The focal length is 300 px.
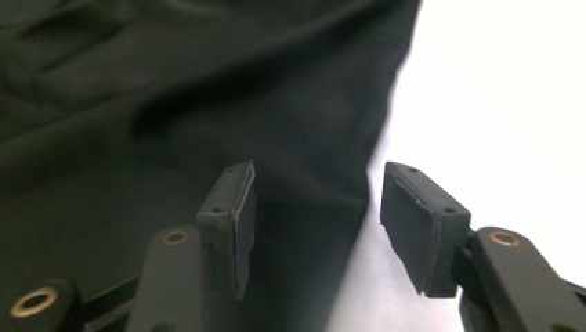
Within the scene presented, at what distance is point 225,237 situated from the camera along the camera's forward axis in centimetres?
6.9

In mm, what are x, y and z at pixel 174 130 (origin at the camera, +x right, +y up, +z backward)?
(-63, 19, -161)

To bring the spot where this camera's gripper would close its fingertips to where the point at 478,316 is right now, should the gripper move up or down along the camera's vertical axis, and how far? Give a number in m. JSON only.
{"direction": "down", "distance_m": 0.025}

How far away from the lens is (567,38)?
0.581 ft

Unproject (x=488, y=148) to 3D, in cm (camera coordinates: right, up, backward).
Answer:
(9.5, 0.8, -14.5)

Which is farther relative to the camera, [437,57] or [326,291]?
[437,57]

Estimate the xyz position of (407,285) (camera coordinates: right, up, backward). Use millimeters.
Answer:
(47, -49, -123)

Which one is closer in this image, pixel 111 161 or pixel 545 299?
pixel 545 299

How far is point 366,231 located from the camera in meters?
0.114

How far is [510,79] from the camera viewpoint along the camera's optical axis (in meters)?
0.164

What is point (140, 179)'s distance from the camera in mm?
146

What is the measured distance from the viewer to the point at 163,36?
0.605 ft

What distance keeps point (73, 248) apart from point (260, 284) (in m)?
0.081

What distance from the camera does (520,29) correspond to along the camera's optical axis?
181mm

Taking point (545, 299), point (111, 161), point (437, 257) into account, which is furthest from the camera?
point (111, 161)

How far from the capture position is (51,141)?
0.481 ft

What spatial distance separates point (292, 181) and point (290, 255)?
3.2 cm

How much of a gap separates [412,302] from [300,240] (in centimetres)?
5.3

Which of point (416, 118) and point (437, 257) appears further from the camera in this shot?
point (416, 118)

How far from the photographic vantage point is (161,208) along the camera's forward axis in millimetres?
137

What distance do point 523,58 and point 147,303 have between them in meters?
0.214

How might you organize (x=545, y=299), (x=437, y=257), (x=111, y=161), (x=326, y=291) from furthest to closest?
(x=111, y=161) → (x=326, y=291) → (x=437, y=257) → (x=545, y=299)

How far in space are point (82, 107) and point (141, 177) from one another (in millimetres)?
59

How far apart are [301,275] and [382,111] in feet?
0.302

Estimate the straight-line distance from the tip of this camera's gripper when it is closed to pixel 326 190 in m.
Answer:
0.015

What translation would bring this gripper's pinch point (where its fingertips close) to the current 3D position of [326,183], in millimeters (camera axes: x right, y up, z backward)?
(6, -1, -17)

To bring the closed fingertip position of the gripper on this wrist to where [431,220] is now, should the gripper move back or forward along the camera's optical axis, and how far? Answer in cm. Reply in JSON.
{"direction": "back", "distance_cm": 4.2}
